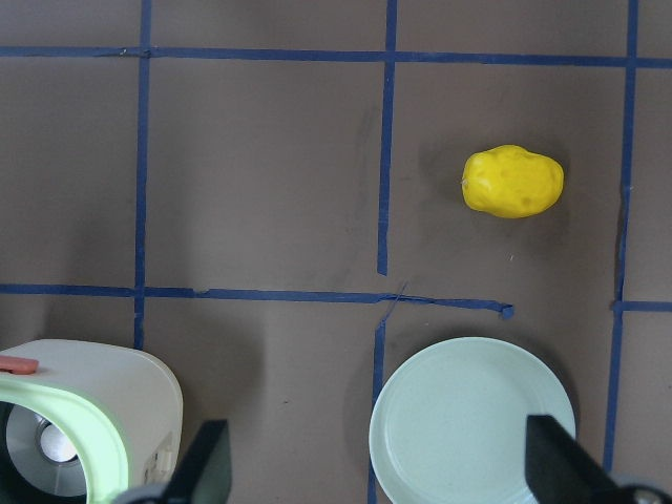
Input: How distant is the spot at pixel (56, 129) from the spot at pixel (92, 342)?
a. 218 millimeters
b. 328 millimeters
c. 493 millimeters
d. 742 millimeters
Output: a
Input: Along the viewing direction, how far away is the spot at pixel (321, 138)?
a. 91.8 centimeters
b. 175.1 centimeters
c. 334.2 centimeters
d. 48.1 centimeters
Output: d
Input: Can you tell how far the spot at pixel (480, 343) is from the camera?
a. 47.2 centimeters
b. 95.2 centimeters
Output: a
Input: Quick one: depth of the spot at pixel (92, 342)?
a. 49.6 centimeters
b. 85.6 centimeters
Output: a
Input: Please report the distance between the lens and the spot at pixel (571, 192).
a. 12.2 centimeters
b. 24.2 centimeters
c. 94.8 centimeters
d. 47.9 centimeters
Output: d
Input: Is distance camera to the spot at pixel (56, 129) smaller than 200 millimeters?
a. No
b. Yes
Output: a
